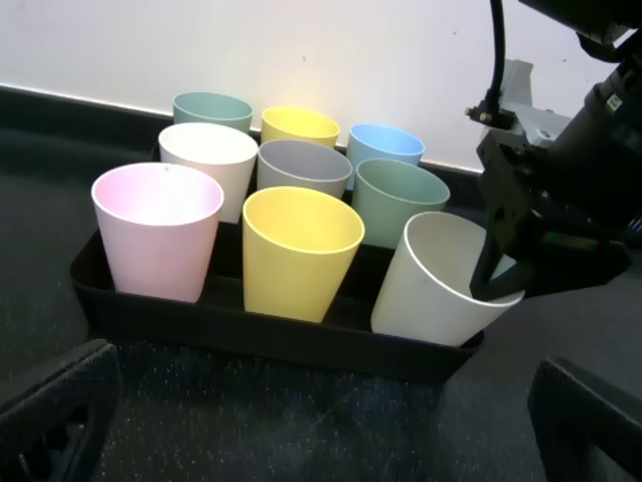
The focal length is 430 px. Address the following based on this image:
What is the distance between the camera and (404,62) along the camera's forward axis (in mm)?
464

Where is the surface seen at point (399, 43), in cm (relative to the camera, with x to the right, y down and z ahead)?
(8.1, -20.5, 45.3)

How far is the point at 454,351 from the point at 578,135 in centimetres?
14.5

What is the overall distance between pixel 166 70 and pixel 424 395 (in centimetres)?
39.9

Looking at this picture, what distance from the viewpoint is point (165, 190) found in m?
0.291

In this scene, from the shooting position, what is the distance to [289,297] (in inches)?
10.67

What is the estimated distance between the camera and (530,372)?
1.090ft

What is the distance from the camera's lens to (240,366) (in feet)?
0.902

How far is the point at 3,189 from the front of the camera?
1.223 ft

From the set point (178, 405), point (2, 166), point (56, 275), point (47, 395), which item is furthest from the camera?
point (2, 166)

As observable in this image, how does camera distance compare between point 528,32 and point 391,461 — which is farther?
point 528,32

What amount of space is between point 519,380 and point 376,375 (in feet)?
0.369

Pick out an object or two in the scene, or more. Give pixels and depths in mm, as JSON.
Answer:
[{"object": "white cup", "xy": [435, 289], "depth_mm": 246}, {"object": "black tray", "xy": [272, 343], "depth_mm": 275}]

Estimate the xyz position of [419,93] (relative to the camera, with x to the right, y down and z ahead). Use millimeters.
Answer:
(109, -164, 483)

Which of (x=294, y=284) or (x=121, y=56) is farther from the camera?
(x=121, y=56)

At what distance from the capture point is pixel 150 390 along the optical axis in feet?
0.805

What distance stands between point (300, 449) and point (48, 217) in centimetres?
28.2

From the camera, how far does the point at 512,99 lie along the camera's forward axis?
0.262m
